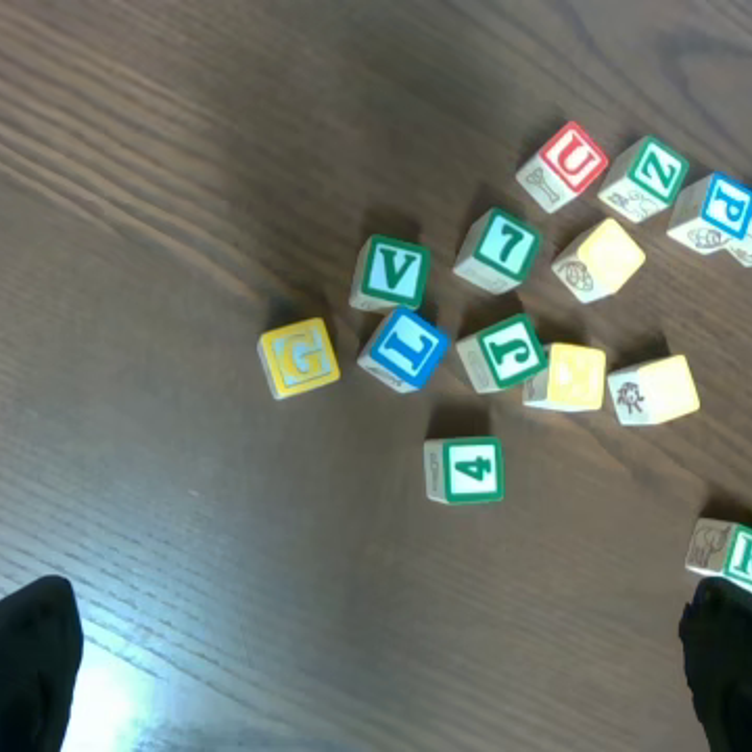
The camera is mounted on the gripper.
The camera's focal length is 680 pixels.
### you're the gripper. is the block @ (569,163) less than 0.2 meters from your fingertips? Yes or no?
no

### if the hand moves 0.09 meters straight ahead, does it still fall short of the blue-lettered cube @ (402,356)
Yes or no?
yes

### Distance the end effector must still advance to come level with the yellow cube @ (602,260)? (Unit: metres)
0.271 meters

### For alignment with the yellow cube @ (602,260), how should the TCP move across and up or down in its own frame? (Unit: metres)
0.117 meters right, then 0.028 meters down

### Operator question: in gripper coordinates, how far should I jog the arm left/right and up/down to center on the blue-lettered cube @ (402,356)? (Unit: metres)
0.012 meters right, then 0.061 meters down

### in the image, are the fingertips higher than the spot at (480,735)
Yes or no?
yes

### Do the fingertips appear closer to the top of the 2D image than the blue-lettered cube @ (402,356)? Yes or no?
no

